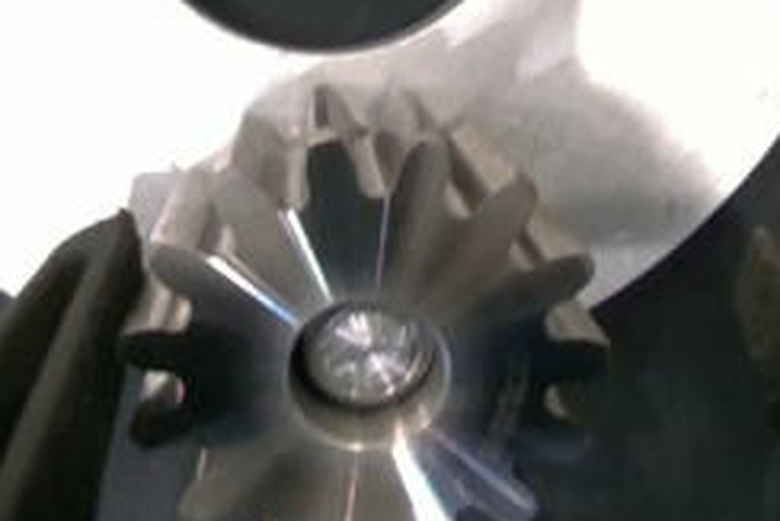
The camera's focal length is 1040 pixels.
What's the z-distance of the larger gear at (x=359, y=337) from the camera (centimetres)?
10.7 centimetres
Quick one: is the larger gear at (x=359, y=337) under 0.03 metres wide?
no
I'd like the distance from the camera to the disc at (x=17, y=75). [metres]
0.128 metres
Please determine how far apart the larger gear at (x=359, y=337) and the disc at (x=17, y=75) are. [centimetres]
5.6 centimetres
